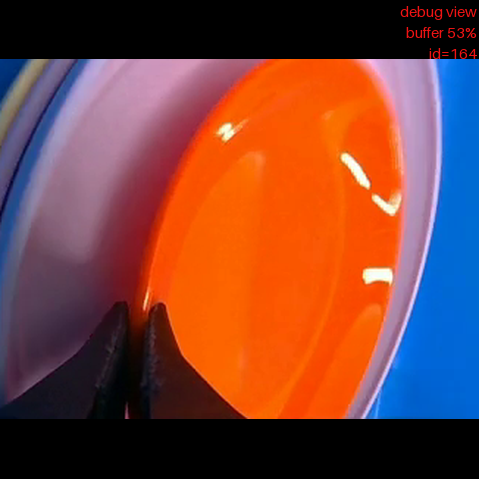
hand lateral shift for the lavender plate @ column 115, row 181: left: 6 millimeters
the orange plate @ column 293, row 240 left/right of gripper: right
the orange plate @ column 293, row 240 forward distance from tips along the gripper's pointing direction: 50 millimeters
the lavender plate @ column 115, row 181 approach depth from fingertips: 29 millimeters
